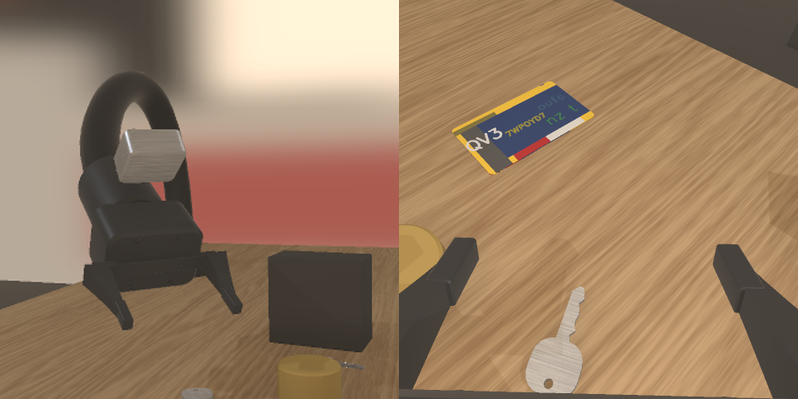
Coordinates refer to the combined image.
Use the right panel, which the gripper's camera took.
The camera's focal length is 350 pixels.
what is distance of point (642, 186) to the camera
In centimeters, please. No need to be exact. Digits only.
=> 21
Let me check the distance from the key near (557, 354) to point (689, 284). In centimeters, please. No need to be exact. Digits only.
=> 7
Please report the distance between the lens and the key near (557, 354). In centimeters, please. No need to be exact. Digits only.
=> 15
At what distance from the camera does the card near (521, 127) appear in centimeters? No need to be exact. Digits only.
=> 24
